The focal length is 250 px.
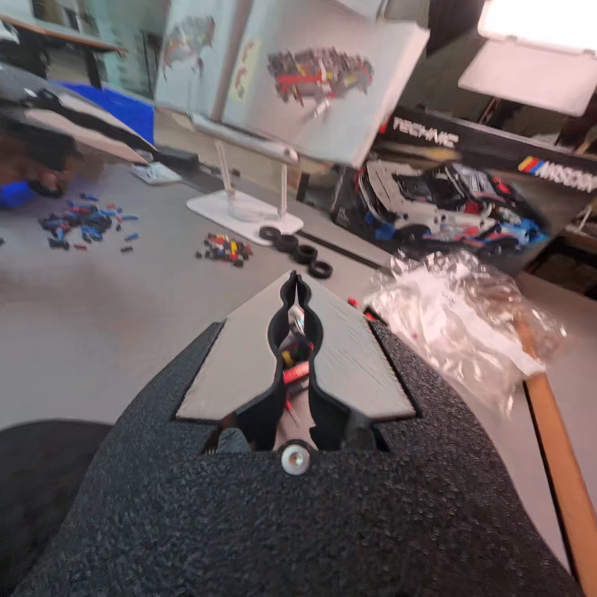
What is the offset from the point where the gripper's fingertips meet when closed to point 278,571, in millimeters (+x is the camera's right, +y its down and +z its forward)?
(-3, 56, -114)

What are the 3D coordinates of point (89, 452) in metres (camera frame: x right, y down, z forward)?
(-0.155, 0.114, 0.185)

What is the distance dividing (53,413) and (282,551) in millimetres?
275

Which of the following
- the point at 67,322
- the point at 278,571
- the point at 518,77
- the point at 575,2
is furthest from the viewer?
the point at 518,77

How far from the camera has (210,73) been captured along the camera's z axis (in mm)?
410

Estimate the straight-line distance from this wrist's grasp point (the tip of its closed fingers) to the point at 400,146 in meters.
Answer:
0.456

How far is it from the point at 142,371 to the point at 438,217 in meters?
0.533

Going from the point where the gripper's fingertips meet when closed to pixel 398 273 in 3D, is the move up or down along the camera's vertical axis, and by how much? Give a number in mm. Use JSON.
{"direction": "up", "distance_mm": 37}

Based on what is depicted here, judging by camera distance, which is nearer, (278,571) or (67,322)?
(278,571)

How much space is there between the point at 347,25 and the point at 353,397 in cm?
50.0

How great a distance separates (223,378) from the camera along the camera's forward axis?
0.241 feet

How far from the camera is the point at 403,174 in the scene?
0.484 m

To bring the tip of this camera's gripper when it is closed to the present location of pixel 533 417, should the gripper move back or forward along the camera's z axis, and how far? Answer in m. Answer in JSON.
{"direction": "forward", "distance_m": 0.168}

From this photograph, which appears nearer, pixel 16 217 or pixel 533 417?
pixel 533 417

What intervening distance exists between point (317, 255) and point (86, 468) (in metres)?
0.395

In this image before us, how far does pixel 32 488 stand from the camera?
0.541 feet

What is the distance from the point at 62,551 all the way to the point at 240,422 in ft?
0.116

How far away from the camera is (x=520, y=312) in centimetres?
40.8

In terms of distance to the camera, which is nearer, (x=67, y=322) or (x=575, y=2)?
(x=67, y=322)

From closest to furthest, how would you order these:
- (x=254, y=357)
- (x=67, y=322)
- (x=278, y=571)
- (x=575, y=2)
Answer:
1. (x=278, y=571)
2. (x=254, y=357)
3. (x=67, y=322)
4. (x=575, y=2)

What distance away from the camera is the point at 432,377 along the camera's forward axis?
0.074 m

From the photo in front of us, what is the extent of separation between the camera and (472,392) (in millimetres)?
299

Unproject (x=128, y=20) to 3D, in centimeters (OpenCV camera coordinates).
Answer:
(-274.7, -449.1, 404.9)

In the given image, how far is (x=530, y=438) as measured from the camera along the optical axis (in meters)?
0.296

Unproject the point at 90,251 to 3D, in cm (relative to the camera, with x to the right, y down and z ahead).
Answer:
(-30.8, -7.0, 37.0)

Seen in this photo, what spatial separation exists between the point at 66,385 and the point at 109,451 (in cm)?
25.0

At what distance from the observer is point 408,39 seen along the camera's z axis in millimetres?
336
